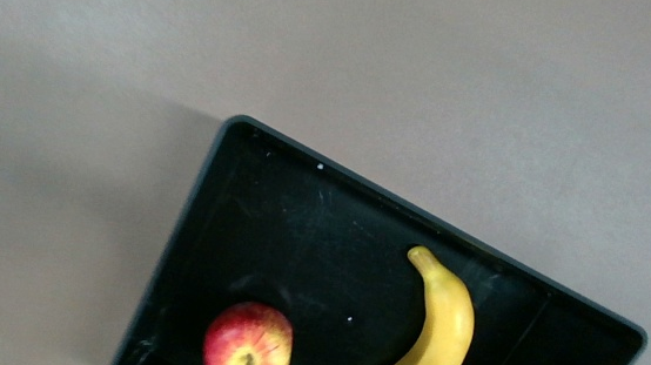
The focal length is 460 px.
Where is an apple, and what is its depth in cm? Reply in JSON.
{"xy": [247, 350], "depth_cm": 34.7}
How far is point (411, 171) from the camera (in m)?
0.38
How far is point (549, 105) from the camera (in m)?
0.37
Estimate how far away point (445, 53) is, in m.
0.36
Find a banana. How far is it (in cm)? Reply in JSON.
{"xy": [433, 339], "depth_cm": 37.4}
